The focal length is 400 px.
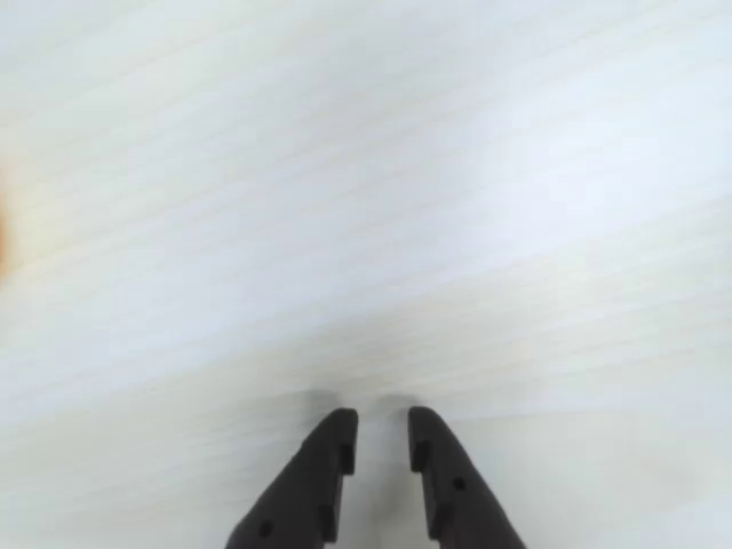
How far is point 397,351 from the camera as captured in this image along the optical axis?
0.118 m

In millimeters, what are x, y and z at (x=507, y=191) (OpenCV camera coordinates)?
(49, -31, 112)

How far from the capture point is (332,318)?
0.400 feet

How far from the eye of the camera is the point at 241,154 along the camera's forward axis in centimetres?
12.6

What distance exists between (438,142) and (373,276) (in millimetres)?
43

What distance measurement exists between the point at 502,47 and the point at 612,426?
0.109 m

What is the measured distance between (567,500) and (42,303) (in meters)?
0.177

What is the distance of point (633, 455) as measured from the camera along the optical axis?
0.108m

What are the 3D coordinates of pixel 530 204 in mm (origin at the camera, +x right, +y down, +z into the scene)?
(55, -27, 111)

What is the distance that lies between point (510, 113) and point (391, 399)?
89 millimetres

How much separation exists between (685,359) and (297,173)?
12.0 cm

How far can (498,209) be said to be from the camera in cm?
11.3

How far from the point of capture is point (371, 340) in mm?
120

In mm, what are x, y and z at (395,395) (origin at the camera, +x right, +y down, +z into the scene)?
(18, 28, 119)

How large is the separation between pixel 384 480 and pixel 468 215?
8.2 cm

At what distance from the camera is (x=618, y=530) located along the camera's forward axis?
10.8 cm

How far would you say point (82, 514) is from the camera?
137mm

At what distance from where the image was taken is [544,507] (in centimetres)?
11.1
